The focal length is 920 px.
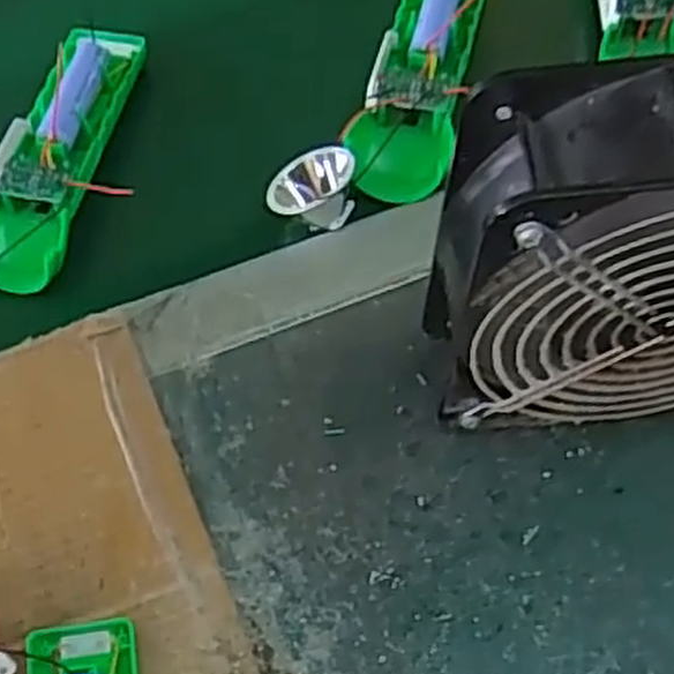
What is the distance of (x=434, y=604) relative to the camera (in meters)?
0.36

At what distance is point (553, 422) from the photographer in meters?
0.40

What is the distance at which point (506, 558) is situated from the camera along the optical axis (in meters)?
0.37

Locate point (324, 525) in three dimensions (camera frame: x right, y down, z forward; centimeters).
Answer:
(-0.5, 8.0, 37.8)

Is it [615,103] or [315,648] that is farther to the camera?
[315,648]

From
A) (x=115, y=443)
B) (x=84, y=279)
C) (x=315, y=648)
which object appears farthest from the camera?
(x=84, y=279)

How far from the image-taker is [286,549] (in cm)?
37.2

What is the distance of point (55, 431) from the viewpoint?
39.6 centimetres

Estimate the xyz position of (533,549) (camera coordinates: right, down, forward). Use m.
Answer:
(0.080, 0.088, 0.374)

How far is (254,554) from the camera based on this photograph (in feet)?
1.21

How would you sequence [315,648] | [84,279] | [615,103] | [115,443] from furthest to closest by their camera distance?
1. [84,279]
2. [115,443]
3. [315,648]
4. [615,103]

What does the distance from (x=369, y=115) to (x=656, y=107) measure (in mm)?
186

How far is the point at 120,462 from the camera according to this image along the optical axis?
1.279ft

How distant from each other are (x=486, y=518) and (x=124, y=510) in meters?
0.15

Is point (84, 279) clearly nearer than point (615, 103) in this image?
No

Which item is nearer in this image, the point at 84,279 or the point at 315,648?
the point at 315,648

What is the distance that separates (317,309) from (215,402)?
6.3 cm

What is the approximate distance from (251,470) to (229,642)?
0.08 m

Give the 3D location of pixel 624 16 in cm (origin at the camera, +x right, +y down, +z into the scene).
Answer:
(12.9, -14.0, 47.0)

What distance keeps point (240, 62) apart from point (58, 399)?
0.53 meters

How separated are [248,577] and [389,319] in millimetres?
133

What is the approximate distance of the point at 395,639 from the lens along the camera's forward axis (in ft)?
1.16

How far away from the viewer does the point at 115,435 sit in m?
0.40
